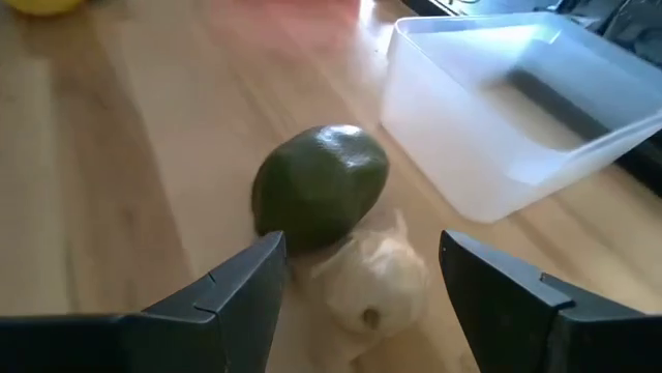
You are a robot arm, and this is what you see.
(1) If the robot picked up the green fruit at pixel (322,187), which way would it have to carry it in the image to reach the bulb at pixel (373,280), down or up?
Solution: Down.
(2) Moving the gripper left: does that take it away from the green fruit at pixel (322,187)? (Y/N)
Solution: N.
